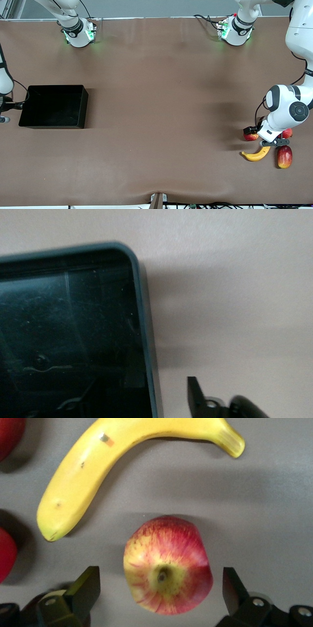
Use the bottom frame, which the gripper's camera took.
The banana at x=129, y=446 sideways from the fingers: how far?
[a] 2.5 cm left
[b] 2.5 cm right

a

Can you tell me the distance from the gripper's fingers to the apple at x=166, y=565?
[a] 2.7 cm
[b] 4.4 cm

a

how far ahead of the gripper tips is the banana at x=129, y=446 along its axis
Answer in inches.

0.4 in

